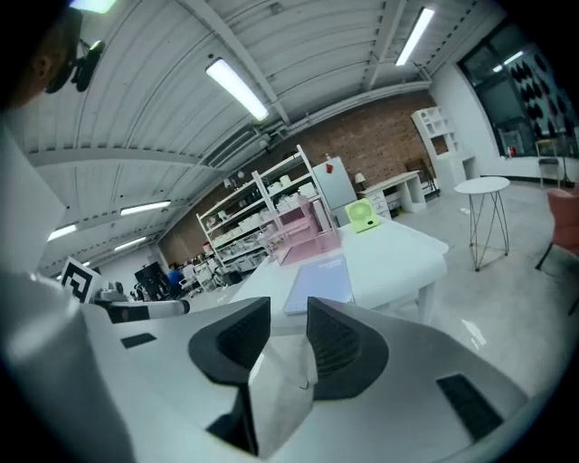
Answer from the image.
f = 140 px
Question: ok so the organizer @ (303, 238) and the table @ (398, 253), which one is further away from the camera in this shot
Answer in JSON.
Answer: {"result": "organizer"}

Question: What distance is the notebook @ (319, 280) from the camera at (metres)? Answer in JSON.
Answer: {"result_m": 0.409}

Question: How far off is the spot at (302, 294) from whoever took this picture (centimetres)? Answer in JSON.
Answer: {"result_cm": 38.4}

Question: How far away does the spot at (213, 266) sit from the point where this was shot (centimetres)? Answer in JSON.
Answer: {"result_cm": 370.6}

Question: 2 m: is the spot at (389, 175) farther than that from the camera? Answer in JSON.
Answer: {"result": true}

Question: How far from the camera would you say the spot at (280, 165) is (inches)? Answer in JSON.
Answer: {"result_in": 94.8}

